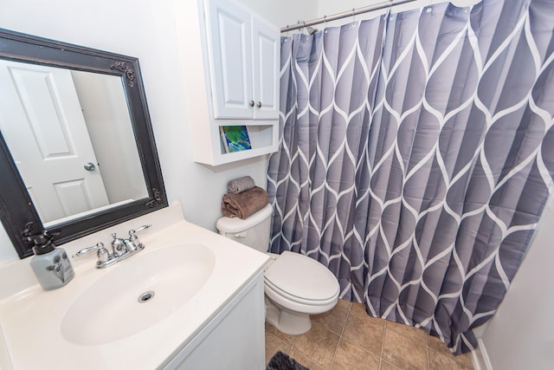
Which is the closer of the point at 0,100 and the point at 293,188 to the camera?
the point at 0,100

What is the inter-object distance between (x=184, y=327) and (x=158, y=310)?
25 cm

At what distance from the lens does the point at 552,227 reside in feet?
2.76

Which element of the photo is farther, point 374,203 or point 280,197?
point 280,197

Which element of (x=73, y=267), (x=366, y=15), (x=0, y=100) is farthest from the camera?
(x=366, y=15)

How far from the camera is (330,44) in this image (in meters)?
1.18

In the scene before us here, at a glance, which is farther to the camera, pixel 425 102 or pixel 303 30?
pixel 303 30

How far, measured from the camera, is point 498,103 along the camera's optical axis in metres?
0.90

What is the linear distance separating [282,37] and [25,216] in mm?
1460

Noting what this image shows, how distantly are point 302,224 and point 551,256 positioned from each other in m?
1.18

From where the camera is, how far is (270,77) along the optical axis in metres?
1.11

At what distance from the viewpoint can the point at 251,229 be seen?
1209mm

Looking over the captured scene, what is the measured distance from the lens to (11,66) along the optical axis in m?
0.54

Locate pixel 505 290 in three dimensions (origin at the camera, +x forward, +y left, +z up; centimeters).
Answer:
(101, -114, -53)

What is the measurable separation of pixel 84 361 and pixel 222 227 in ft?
2.35

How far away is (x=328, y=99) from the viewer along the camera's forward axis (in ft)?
4.12

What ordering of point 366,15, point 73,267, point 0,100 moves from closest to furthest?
point 0,100
point 73,267
point 366,15

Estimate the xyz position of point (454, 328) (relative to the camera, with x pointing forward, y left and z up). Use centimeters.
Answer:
(119, -104, -84)

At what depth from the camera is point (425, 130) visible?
1.05 metres

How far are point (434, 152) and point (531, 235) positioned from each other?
533mm

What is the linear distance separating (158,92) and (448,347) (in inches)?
81.1

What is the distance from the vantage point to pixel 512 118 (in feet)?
2.91

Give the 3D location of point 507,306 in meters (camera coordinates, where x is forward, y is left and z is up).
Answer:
(1.00, -1.14, -0.60)
